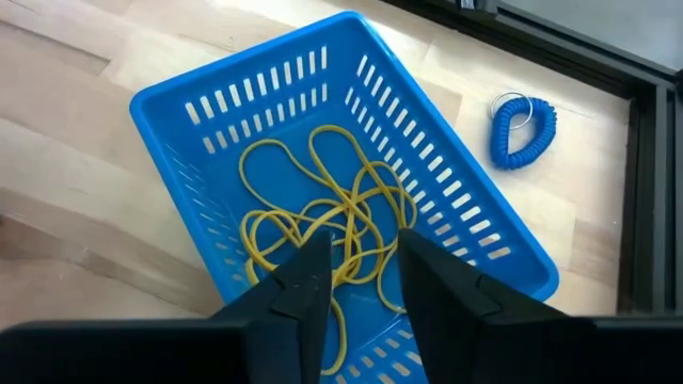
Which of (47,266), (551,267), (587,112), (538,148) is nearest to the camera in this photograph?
(551,267)

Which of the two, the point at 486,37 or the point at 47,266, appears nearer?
the point at 47,266

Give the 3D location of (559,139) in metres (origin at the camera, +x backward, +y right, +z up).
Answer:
(-0.226, 0.144, 0.032)

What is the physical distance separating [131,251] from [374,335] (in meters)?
0.128

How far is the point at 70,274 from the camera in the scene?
16.5cm

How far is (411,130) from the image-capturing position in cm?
17.0

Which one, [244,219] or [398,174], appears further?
[398,174]

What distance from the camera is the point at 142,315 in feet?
0.536

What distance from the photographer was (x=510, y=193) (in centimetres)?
20.9

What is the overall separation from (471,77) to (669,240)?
148mm

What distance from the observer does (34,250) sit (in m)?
0.167

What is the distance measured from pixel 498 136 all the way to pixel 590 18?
0.517 feet

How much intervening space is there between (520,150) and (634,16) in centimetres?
19.6

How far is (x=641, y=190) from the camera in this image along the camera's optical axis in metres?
0.207

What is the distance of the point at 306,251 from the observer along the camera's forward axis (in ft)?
0.286

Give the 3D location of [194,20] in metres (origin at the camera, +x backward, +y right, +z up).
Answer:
(-0.224, -0.094, 0.109)

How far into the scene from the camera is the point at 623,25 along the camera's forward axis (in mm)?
280

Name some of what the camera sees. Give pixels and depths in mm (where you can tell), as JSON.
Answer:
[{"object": "blue coil", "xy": [521, 134], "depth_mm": 223}, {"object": "yellow rubber bands", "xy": [344, 280]}, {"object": "blue basket", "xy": [476, 208], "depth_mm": 162}]
